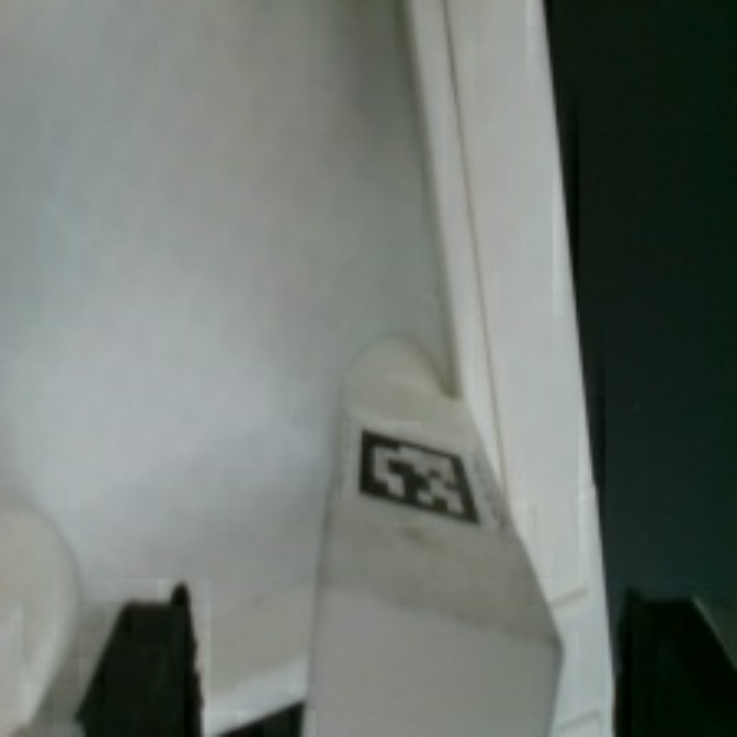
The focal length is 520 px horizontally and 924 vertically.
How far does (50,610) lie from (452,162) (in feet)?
0.428

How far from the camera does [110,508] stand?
15.5cm

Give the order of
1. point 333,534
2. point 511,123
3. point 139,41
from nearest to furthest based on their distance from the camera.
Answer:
point 333,534
point 511,123
point 139,41

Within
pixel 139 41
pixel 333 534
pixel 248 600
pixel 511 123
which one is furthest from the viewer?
pixel 248 600

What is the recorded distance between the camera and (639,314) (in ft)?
0.500

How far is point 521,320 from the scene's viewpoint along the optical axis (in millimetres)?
124

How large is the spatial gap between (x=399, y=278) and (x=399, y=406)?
3.6cm

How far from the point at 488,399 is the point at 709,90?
8.3 centimetres

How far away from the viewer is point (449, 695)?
6.6cm

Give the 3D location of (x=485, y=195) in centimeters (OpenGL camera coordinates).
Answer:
(2.6, 2.2, -12.1)

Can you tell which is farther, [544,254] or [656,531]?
[656,531]

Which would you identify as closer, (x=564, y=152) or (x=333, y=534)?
(x=333, y=534)

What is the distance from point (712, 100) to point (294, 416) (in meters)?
0.129

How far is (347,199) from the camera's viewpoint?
146 millimetres

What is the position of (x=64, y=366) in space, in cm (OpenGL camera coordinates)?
(-8.9, -0.1, -15.0)

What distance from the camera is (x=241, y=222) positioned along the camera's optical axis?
5.75 inches

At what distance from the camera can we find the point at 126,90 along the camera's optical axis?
0.141 meters

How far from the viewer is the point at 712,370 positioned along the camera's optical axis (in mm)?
155

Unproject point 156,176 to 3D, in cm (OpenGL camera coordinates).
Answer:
(-6.0, 2.9, -14.4)

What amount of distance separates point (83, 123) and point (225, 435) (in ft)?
0.201

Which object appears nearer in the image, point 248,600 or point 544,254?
point 544,254

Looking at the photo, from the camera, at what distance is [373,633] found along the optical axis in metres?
0.066

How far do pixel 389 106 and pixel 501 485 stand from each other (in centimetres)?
6.4
